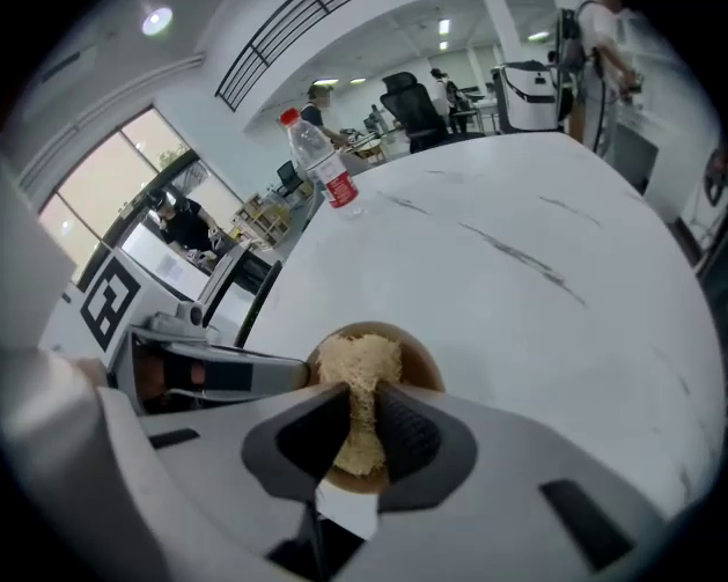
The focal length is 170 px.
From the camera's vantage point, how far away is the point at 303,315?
252 mm

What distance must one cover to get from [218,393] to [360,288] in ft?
0.59

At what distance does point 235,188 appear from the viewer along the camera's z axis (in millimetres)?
2956

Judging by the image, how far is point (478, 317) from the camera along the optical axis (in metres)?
0.14

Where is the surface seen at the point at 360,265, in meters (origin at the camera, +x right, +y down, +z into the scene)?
(-0.005, -0.037, 0.249)

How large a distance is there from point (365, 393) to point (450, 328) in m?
0.10

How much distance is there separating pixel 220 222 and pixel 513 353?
15.456 feet

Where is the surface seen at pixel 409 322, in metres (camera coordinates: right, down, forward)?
(0.045, 0.031, 0.168)

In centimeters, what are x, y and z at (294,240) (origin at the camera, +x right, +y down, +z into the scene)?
(-110.7, -81.6, 263.3)

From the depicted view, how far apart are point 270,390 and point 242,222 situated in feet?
10.87

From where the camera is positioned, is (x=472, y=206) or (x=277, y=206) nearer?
(x=472, y=206)

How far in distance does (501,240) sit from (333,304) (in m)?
0.22

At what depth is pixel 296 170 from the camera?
10.803 feet

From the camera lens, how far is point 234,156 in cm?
274.5

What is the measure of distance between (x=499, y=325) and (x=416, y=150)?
5.487 feet

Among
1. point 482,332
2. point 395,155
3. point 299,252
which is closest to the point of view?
point 482,332

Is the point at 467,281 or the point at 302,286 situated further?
the point at 302,286

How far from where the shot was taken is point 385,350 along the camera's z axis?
0.351ft

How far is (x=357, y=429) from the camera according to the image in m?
0.10

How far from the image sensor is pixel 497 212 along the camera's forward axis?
183 millimetres

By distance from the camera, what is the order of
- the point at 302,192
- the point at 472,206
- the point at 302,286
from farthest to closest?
the point at 302,192
the point at 302,286
the point at 472,206

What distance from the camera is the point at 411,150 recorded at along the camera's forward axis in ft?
4.17

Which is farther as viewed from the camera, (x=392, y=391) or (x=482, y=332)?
(x=482, y=332)
